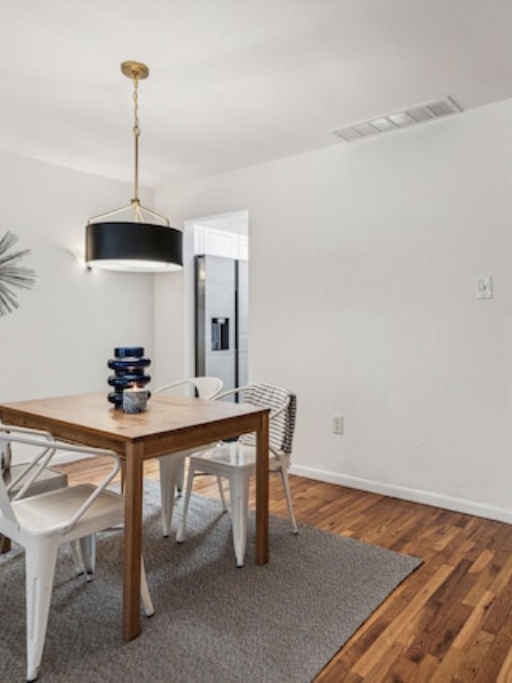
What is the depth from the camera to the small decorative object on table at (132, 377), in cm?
252.3
